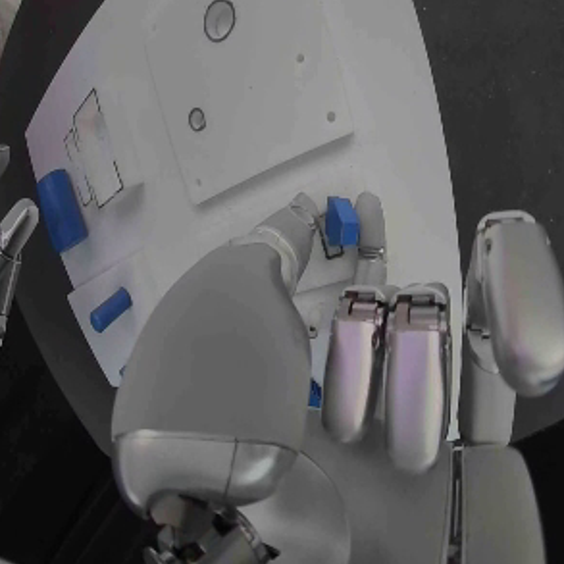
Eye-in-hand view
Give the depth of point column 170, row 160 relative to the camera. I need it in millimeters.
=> ~168 millimeters.
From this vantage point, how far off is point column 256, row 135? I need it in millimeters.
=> ~139 millimeters.
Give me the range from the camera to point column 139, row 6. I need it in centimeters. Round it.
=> ~13 centimeters.
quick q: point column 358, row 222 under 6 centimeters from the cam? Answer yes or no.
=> No.
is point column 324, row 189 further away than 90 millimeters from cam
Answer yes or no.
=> Yes.
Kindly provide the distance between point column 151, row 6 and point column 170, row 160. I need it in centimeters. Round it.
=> ~9 centimeters.
